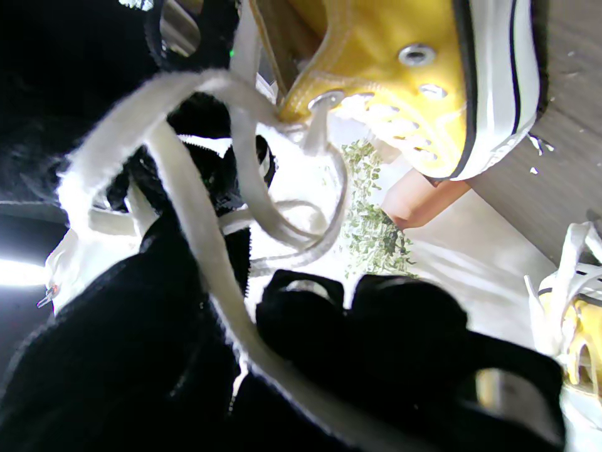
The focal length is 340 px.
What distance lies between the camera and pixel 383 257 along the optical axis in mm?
539

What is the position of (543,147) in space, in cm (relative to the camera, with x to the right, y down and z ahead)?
(12.6, -4.0, 19.2)

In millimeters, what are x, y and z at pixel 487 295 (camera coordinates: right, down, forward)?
(235, 90, 451)

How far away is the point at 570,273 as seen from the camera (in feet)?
0.692

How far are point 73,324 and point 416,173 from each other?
53.1 cm

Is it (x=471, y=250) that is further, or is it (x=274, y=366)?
(x=471, y=250)

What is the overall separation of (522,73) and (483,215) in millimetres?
392

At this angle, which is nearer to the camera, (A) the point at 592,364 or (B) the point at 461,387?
(B) the point at 461,387

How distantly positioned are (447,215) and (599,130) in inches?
14.78

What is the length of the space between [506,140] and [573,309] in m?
0.122

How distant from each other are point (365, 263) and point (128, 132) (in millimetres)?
500

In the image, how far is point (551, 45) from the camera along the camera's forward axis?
12.2 centimetres

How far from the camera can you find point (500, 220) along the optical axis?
46.1 cm

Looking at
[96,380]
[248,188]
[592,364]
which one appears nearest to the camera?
[96,380]

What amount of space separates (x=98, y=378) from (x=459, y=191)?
51.0cm

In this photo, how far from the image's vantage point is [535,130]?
7.19 inches

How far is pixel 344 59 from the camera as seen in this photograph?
89 millimetres

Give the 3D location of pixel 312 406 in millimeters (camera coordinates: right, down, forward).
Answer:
(2, 33, 62)

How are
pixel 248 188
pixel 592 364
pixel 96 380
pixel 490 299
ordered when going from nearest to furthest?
pixel 96 380
pixel 248 188
pixel 592 364
pixel 490 299

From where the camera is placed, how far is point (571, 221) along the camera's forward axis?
0.246 metres

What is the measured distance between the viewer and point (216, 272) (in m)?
0.080

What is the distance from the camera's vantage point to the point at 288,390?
0.065m

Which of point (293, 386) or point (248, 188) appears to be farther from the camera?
point (248, 188)
